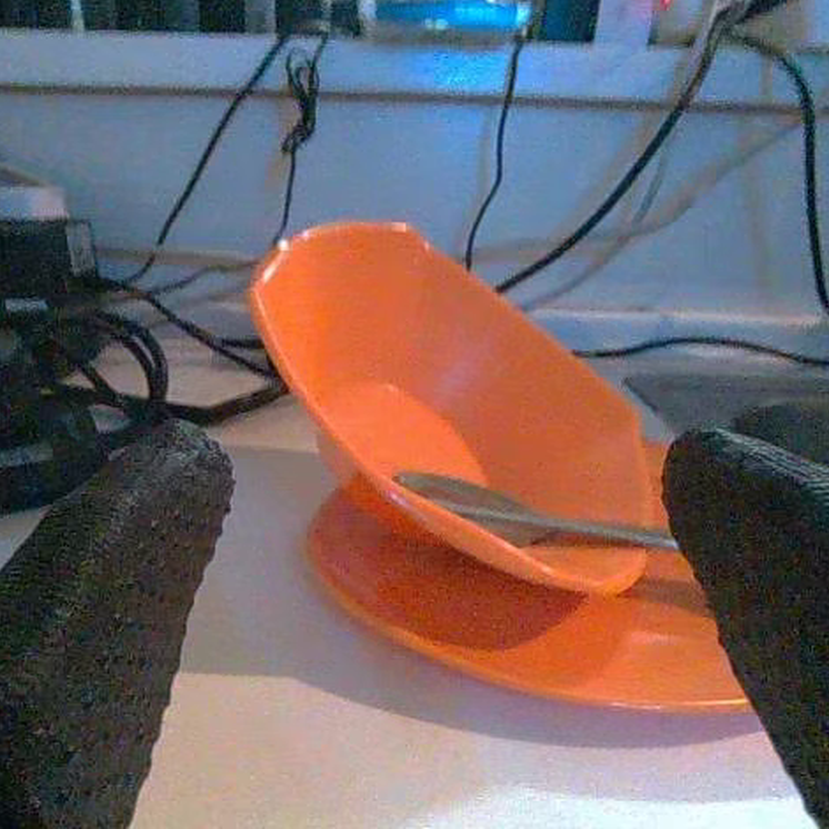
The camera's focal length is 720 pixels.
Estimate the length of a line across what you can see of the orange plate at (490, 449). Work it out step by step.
Physical size ≈ 17.7 cm
Endpoints: (262, 267), (643, 572)
Size in the image = sqrt((643 - 262)^2 + (572 - 267)^2) = 488 px
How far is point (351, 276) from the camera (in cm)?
32.6
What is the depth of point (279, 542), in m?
0.316
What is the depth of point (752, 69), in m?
0.515
